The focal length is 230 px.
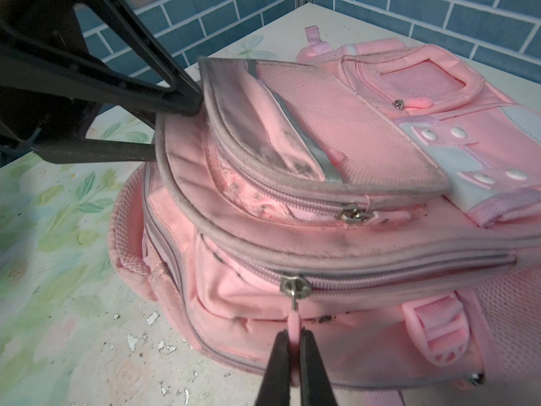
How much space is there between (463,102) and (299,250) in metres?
0.272

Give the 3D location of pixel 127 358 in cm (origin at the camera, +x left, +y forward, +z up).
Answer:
(13.5, 22.6, -13.9)

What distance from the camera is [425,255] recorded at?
0.357 feet

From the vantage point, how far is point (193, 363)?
0.210 m

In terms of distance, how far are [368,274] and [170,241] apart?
13.3 centimetres

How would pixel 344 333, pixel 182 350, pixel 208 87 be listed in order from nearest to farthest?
pixel 344 333
pixel 208 87
pixel 182 350

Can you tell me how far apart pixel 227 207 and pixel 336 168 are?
6.7 centimetres

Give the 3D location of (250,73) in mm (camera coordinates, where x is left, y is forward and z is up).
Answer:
(15, 191, 98)

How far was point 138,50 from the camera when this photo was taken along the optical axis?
12.7 cm

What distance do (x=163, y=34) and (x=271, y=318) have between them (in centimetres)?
59.3

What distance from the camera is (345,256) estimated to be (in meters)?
0.104

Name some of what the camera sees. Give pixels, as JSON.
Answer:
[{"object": "metal slider", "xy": [296, 285]}]

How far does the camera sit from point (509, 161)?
6.67 inches

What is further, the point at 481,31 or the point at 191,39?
the point at 191,39

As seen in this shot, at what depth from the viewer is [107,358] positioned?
0.756ft

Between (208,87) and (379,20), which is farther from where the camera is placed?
(379,20)

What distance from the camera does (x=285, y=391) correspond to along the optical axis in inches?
2.45

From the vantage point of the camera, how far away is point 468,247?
0.115m
